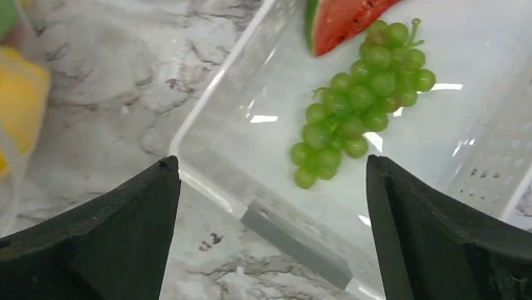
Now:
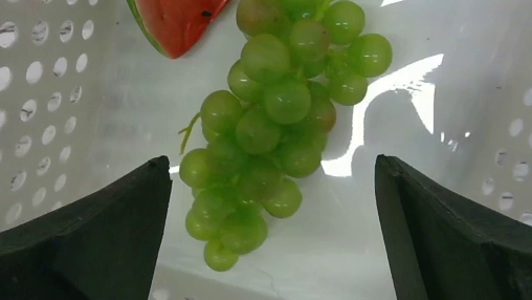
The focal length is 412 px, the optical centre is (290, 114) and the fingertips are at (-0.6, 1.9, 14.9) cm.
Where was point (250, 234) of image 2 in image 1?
[331, 165]
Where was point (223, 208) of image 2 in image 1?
[322, 143]
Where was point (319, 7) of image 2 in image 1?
[405, 48]
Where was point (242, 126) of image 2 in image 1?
[354, 91]
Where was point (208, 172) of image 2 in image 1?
[323, 116]
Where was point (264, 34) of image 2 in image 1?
[382, 46]
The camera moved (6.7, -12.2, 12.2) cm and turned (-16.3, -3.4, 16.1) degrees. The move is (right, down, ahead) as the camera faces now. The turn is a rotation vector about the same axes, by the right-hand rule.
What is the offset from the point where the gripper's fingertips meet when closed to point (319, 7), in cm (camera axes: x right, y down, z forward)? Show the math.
Same point in image 1: (405, 48)
Lens distortion: small
With the camera's turn undone = (405, 48) rotated by (16.3, 3.4, -16.1) degrees = (402, -121)
Parallax in y = -121 - 7 = -128 px
Pixels from centre = -121 - 114 = -235 px
Depth = (focal length × move down - pixels from centre × move ahead) / parallax = (412 × (-12.2) - (-235) × 12.2) / (-128) = (-5026.4 - (-2867)) / (-128) = -2159.4 / (-128) = 16.9 cm
Right of the camera = (x - centre x) × depth / focal length = (319 - 290) × 16.9 / 412 = 1.2 cm
Down from the camera = (y - centre y) × depth / focal length = (7 - 114) × 16.9 / 412 = -4.4 cm
From the fingertips = (right, down, depth) - fingertips = (1.2, -4.4, 16.9) - (-0.6, 1.9, 14.9) = (1.8, -6.3, 2.0) cm
Between the fingers? no
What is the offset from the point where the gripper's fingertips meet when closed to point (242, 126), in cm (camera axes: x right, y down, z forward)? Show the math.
Same point in image 1: (354, 91)
Lens distortion: small
With the camera's turn undone = (354, 91) rotated by (16.3, 3.4, -16.1) degrees = (357, -54)
Parallax in y = -54 - 126 = -180 px
Pixels from centre = -54 - 114 = -168 px
Depth = (focal length × move down - pixels from centre × move ahead) / parallax = (412 × (-12.2) - (-168) × 12.2) / (-180) = (-5026.4 - (-2049.6)) / (-180) = -2976.8 / (-180) = 16.5 cm
Right of the camera = (x - centre x) × depth / focal length = (242 - 290) × 16.5 / 412 = -1.9 cm
Down from the camera = (y - centre y) × depth / focal length = (126 - 114) × 16.5 / 412 = 0.5 cm
From the fingertips = (right, down, depth) - fingertips = (-1.9, 0.5, 16.5) - (-0.6, 1.9, 14.9) = (-1.3, -1.4, 1.6) cm
Between the fingers? no
